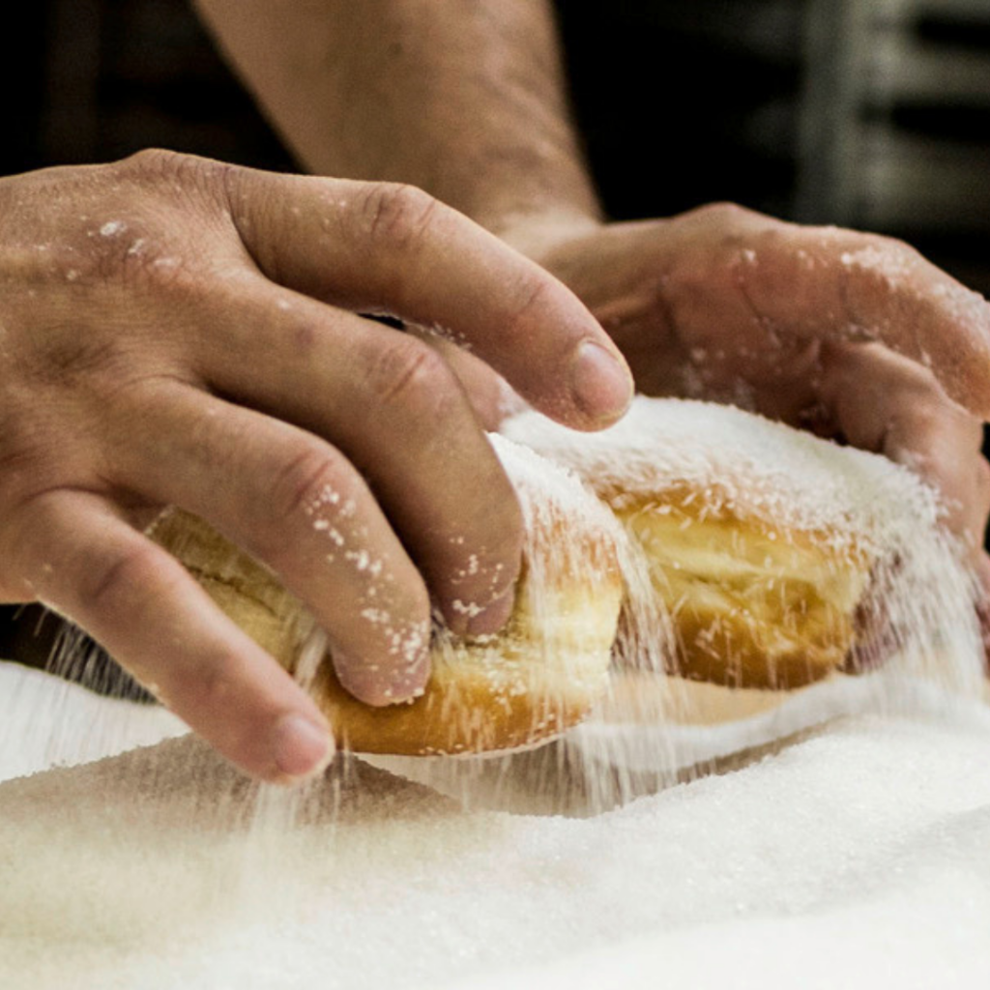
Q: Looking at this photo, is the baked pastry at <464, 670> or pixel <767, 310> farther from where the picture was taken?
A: pixel <767, 310>
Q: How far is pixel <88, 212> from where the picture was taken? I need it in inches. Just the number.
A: 14.0
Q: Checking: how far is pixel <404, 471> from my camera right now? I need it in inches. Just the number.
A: 13.3
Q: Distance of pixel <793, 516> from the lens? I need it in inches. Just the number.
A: 17.7
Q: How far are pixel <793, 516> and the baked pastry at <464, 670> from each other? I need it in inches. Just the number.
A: 4.6
